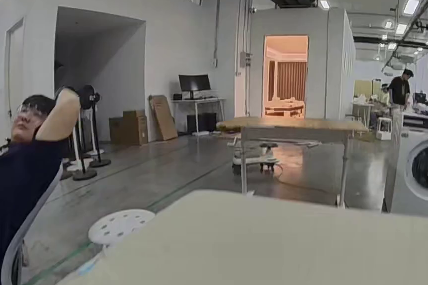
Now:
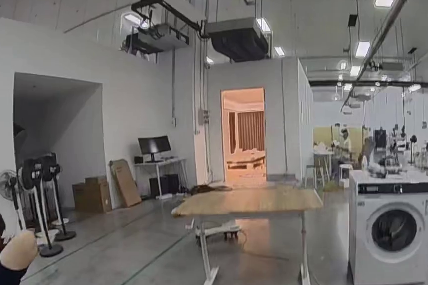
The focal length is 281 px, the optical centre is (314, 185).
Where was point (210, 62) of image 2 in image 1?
[255, 8]
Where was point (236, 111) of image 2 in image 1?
[277, 61]
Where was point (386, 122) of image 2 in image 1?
[427, 87]
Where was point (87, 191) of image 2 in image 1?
[124, 126]
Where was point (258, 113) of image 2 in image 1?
[299, 63]
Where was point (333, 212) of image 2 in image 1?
[368, 161]
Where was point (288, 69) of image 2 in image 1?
[333, 18]
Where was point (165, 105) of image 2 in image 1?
[207, 46]
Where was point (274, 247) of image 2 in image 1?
[310, 179]
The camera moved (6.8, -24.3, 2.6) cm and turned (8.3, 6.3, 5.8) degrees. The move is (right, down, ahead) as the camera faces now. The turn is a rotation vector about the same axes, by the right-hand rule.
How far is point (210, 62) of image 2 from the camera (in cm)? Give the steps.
Match in image 1: (255, 8)
Lens distortion: too large to triangulate
Estimated depth ≈ 661.7 cm
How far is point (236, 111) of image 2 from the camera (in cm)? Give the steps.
Match in image 1: (277, 61)
Lens distortion: too large to triangulate
Estimated depth ≈ 693.4 cm
